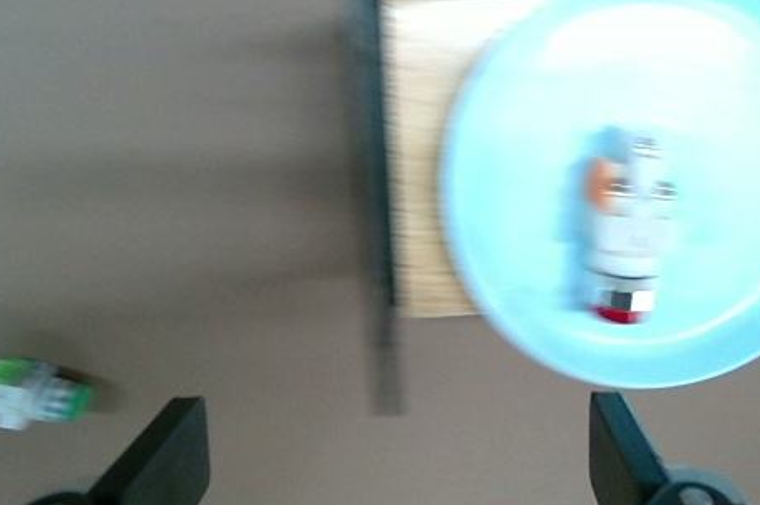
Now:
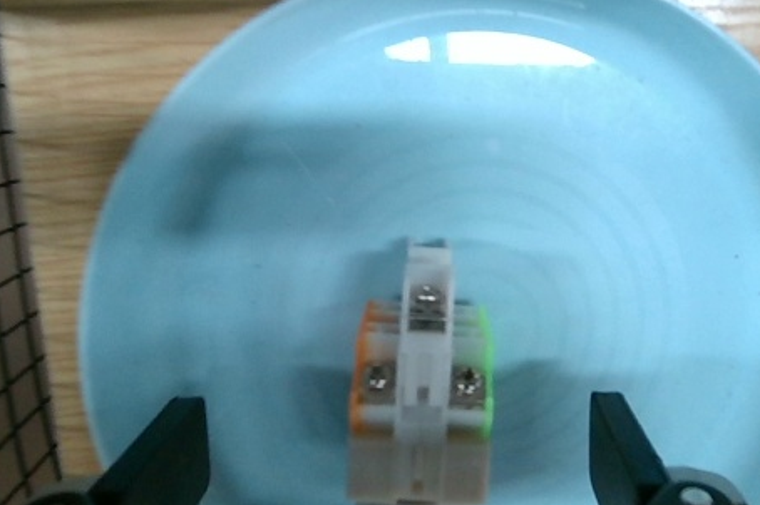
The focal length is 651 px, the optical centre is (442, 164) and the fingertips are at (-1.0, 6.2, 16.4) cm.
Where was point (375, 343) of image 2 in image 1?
[611, 168]
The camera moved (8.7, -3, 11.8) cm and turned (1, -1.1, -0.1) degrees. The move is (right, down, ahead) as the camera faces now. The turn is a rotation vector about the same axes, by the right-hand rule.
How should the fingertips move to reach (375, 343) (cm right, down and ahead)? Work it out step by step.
Same point in image 1: (611, 168)
Lens distortion: small
Corrected for the turn = (611, 168) rotated by (-1, 1.1, 0.1) degrees = (624, 180)
Parallax in x = 624 - 375 = 249 px
Pixels from centre = 624 - 442 = 182 px
Depth = (focal length * move right - pixels from centre * move ahead) / parallax = (651 * 8.7 - 182 * 11.8) / 249 = (5663.7 - 2147.6) / 249 = 3516.1 / 249 = 14.1 cm
Right of the camera = (x - centre x) * depth / focal length = (375 - 442) * 14.1 / 651 = -1.5 cm
Down from the camera = (y - centre y) * depth / focal length = (343 - 164) * 14.1 / 651 = 3.9 cm
Offset = (right, down, depth) - fingertips = (-1.5, 3.9, 14.1) - (-1.0, 6.2, 16.4) = (-0.5, -2.3, -2.3) cm
Is that point where the fingertips would close? no
